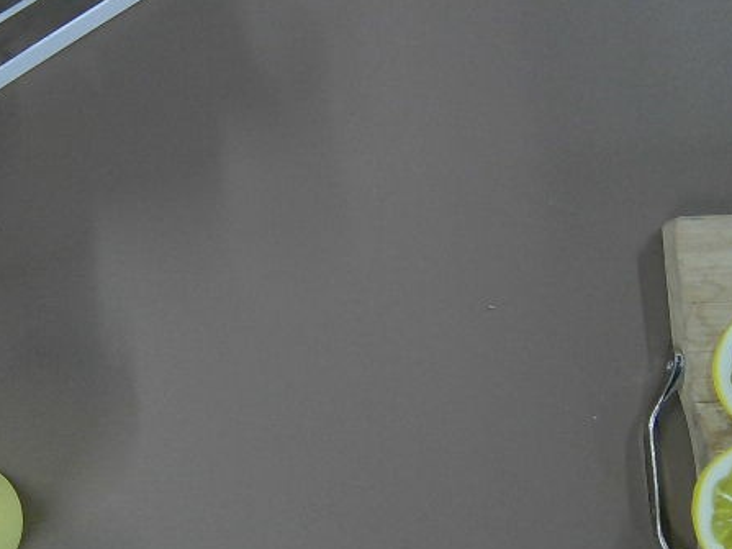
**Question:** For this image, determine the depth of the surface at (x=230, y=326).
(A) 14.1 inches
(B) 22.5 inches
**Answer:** A

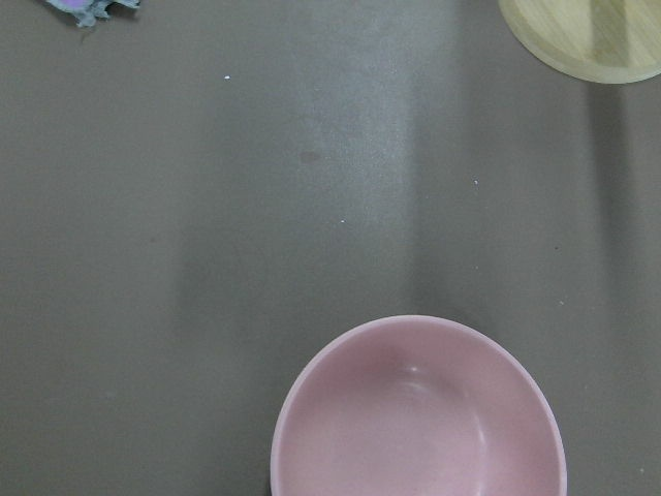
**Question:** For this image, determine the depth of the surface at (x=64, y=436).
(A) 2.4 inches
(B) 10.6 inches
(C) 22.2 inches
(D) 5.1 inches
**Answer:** B

